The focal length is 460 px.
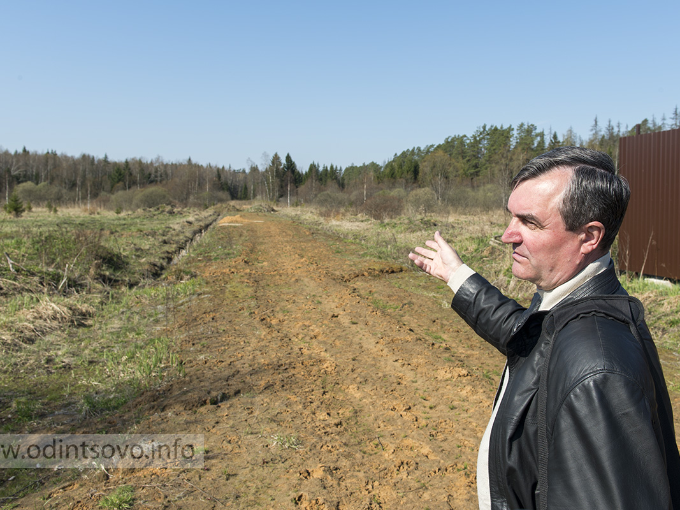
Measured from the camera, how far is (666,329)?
659 centimetres

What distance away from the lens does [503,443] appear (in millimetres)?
1243

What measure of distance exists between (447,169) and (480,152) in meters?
28.1

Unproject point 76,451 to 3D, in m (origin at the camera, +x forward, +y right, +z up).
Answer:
(3.73, -2.15, -1.60)

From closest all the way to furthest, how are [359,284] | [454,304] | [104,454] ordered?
[454,304] < [104,454] < [359,284]

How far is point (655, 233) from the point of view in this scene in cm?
917

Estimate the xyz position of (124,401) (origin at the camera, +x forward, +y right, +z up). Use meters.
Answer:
(4.62, -2.17, -1.47)

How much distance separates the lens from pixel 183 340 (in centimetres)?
637

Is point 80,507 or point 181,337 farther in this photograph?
point 181,337

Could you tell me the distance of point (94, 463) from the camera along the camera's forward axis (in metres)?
3.51

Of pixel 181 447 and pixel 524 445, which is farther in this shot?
pixel 181 447

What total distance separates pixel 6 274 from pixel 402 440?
8378 mm

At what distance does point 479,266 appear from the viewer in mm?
11175

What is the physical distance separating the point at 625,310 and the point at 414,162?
2703 inches

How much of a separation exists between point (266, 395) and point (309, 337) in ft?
5.92

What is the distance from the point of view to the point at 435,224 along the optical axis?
19705 mm

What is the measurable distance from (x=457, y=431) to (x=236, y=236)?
58.1 feet

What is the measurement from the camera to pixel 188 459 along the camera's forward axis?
11.7 ft

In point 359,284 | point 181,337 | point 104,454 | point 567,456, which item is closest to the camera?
point 567,456

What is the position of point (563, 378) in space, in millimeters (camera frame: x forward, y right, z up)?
(1063, 506, -282)

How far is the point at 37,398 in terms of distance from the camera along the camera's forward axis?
4.88 m

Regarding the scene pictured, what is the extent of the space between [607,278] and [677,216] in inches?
366
